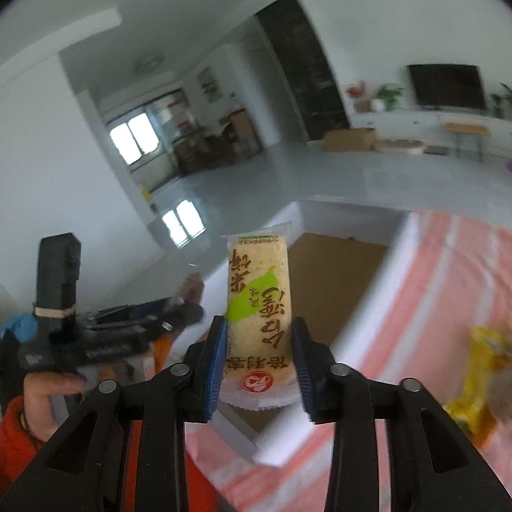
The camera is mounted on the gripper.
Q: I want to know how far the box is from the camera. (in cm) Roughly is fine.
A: 32 centimetres
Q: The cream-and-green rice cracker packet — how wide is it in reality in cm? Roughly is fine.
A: 3 centimetres
